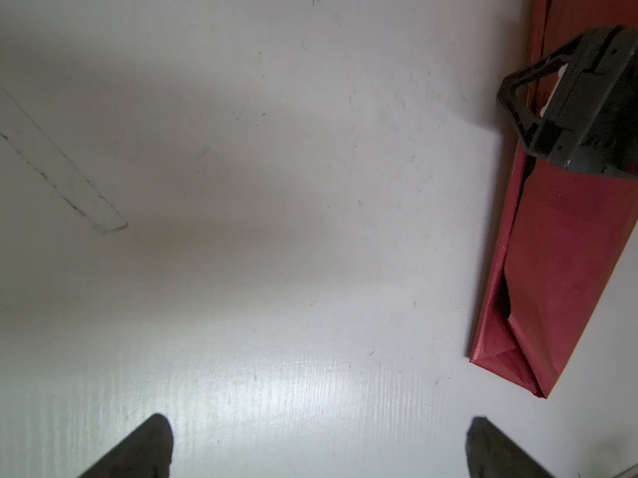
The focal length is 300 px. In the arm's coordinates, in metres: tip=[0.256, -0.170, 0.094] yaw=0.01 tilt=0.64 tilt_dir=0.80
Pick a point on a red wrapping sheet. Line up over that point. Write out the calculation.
Red wrapping sheet: at (567, 220)
Going straight down, the gripper lands at: (247, 356)
Error right in the picture ≈ 0.235 m
Error up in the picture ≈ 0.079 m
Picture right, in the arm's axes = (cos(yaw), sin(yaw)) = (cos(0.01), sin(0.01)) = (1.000, 0.010)
Picture up, in the arm's axes = (-sin(yaw), cos(yaw)) = (-0.010, 1.000)
Move = error right × picture right + error up × picture up = 0.235 × (1.000, 0.010) + 0.079 × (-0.010, 1.000) = (0.234, 0.081) m
Goal = tip + move = (0.256, -0.170) + (0.234, 0.081) = (0.490, -0.089) m
Distance to move = √(0.234² + 0.081²) = 0.248 m
Lined up before the move (within 0.02 m)? 0.248 ≥ 0.02, so no
